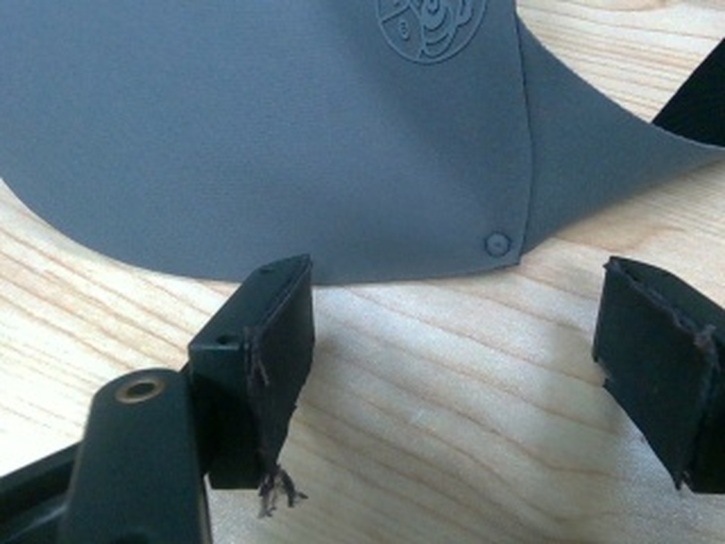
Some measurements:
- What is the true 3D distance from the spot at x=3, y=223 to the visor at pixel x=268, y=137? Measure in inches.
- 3.0 in
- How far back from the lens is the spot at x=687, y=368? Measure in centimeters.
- 6.5 cm
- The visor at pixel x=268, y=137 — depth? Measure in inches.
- 4.4 in
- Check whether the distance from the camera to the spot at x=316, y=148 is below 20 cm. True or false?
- True
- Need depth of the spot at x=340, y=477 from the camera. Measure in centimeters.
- 9.8 cm
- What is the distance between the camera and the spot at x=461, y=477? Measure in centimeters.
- 9.5 cm
